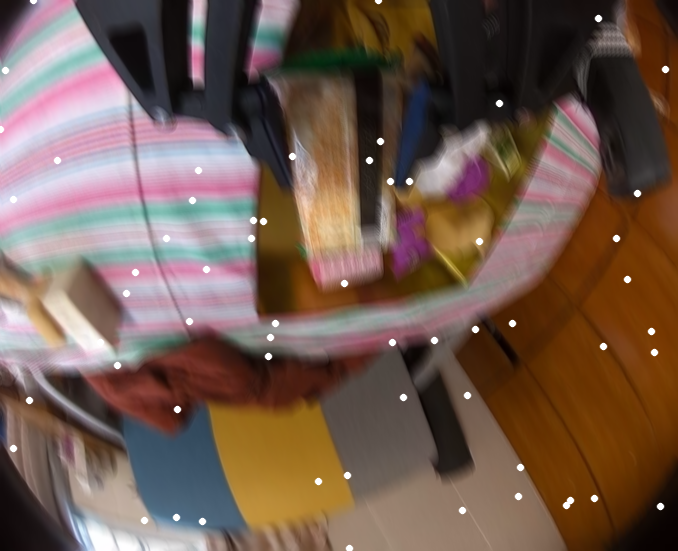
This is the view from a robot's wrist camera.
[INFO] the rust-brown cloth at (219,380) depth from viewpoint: 27.5 cm
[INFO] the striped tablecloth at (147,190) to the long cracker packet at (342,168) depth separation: 4.9 cm
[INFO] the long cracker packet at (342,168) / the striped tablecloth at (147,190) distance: 16.0 cm
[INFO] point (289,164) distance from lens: 10.2 cm
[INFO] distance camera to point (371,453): 70.1 cm
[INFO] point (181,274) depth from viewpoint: 21.5 cm
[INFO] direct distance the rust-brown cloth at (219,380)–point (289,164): 29.6 cm
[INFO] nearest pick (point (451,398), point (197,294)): Point (197,294)
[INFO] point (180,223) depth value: 18.0 cm
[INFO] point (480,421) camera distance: 103.7 cm
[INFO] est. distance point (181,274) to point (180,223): 6.1 cm
